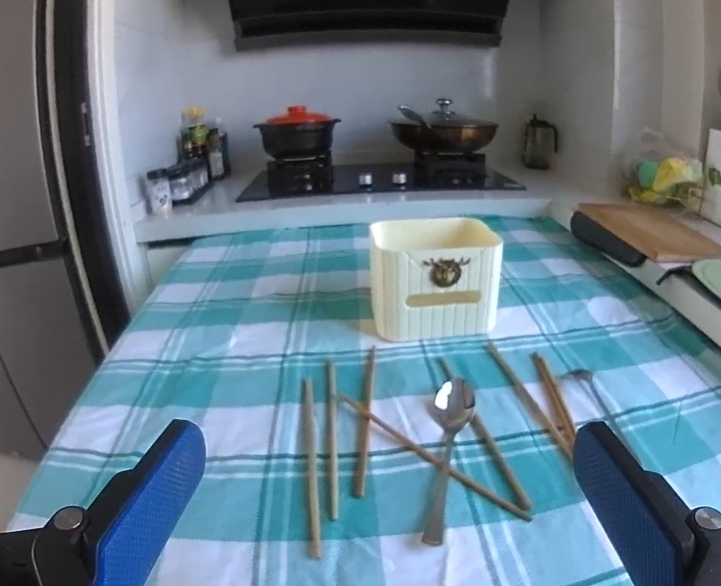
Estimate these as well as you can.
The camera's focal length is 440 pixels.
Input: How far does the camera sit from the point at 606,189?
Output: 107.2 centimeters
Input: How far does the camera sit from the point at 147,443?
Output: 39.6 centimeters
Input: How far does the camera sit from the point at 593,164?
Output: 111.3 centimeters
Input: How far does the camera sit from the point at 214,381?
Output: 49.2 centimeters
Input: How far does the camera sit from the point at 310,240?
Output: 92.1 centimeters
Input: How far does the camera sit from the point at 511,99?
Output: 140.6 centimeters
